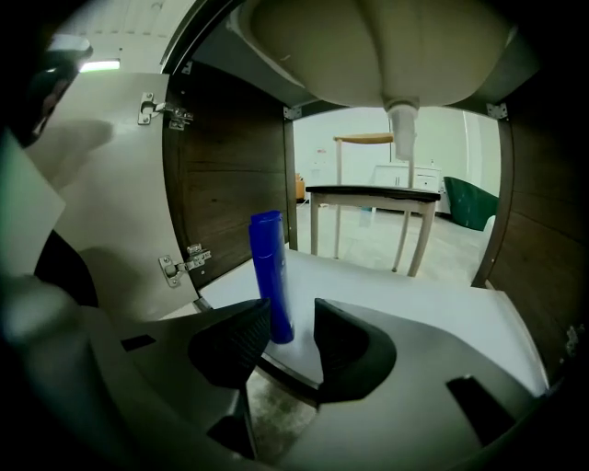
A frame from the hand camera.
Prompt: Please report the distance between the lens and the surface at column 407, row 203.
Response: The surface at column 407, row 203 sits about 27.3 centimetres away.

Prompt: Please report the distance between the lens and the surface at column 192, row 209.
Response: The surface at column 192, row 209 sits about 23.3 centimetres away.

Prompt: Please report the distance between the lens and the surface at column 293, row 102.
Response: The surface at column 293, row 102 sits about 38.1 centimetres away.

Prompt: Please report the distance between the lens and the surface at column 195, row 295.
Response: The surface at column 195, row 295 sits about 23.8 centimetres away.

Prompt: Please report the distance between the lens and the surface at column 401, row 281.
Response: The surface at column 401, row 281 sits about 24.2 centimetres away.

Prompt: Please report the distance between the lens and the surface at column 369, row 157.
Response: The surface at column 369, row 157 sits about 210.9 centimetres away.

